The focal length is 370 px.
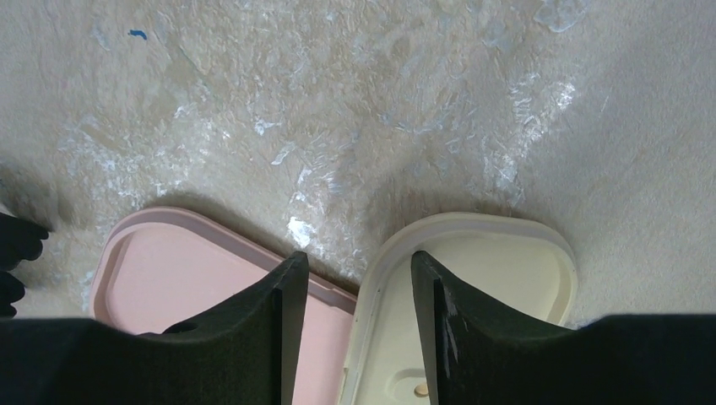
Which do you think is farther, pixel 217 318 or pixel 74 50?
pixel 74 50

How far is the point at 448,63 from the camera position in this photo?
14.3cm

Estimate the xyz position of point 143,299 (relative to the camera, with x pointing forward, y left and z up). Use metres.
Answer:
(0.189, 0.115, -0.048)

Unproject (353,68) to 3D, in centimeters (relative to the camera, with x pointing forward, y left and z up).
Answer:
(14.7, 0.5, 5.6)

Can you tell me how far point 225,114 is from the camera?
0.518ft

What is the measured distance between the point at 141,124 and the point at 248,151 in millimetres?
50

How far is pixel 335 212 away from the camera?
0.558ft

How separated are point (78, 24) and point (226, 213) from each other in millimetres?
98

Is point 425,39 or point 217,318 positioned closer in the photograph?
point 217,318

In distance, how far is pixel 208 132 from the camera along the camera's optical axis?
162mm

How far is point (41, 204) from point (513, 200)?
230mm

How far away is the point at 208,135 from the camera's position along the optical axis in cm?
16.2

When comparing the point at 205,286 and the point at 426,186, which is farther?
the point at 205,286

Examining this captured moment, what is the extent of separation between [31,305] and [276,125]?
18.7cm

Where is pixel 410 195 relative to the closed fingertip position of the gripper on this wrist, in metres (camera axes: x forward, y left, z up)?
(0.015, -0.022, 0.032)

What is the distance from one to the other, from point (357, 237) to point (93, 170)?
5.14 inches

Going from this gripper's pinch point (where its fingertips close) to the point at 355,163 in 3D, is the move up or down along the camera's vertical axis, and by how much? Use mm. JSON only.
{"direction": "up", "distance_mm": 46}

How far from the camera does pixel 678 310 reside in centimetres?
17.3

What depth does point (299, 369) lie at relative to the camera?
19.9cm

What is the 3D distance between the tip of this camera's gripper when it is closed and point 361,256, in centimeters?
2.9

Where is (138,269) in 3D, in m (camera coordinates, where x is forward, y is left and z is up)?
(0.182, 0.113, -0.031)

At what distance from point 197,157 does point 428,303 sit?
0.398 feet

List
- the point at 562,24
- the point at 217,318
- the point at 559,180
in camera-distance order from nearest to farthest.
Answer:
1. the point at 217,318
2. the point at 562,24
3. the point at 559,180

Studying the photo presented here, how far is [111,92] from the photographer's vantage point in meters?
0.16

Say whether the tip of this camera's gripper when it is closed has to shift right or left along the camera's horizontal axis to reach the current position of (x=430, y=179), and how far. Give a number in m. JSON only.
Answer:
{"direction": "right", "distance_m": 0.030}

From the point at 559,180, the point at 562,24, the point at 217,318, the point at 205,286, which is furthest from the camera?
the point at 205,286

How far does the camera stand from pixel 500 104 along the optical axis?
14.6cm
